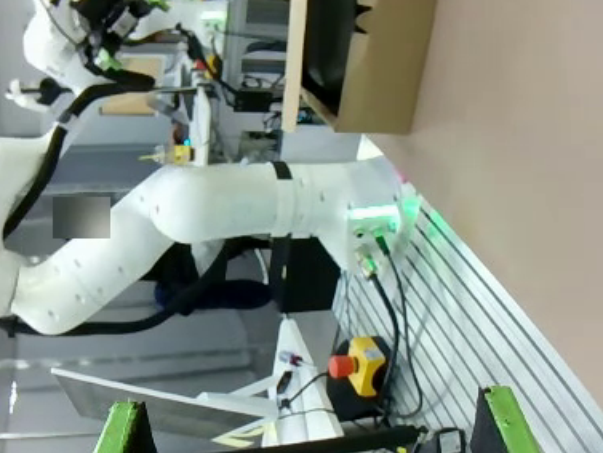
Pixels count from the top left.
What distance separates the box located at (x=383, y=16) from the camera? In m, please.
It's 0.532 m away.
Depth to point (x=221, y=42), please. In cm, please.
About 218.1 cm.
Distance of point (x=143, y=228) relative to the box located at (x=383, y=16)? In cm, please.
About 46.1 cm.
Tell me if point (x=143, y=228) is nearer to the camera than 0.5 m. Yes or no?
No.
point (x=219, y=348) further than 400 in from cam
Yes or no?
No.
